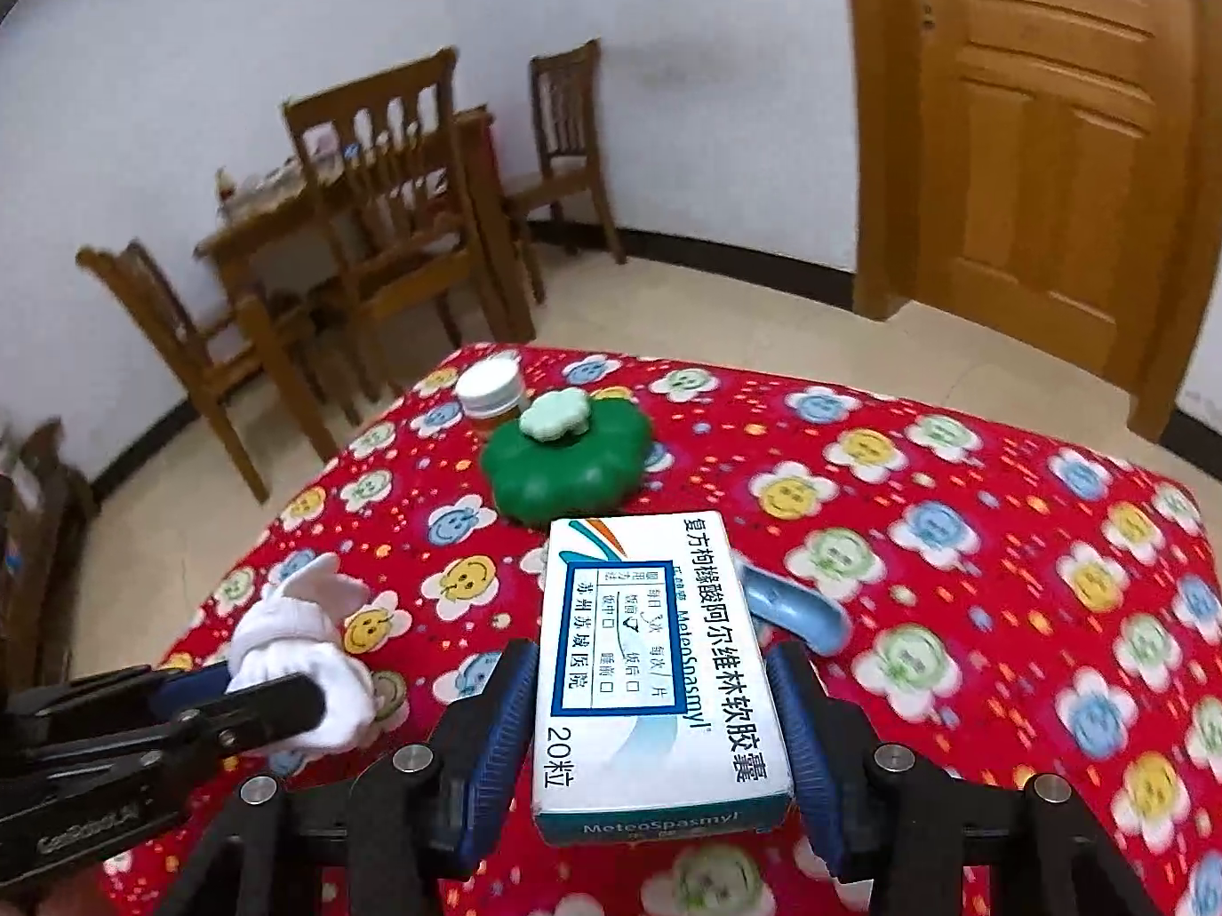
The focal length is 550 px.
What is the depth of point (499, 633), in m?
0.231
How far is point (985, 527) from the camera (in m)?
0.230
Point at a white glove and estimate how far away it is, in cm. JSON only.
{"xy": [289, 633], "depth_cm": 14.8}
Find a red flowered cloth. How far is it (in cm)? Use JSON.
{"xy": [1029, 590], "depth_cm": 20.3}
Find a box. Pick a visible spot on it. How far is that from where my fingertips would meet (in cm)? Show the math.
Where the fingertips would meet: pixel (663, 662), depth ≈ 12.9 cm
Box: pixel (654, 722), depth ≈ 10.0 cm
Ahead = object depth - fingertip depth = 10.0 - 12.9 = -2.9 cm
Right of the fingertips ≈ -0.2 cm
Down from the fingertips ≈ 0.4 cm
Straight-line distance = sqrt(ahead^2 + right^2 + down^2) = sqrt((-2.9)^2 + (-0.2)^2 + 0.4^2) = 2.9 cm
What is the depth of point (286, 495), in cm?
130.7
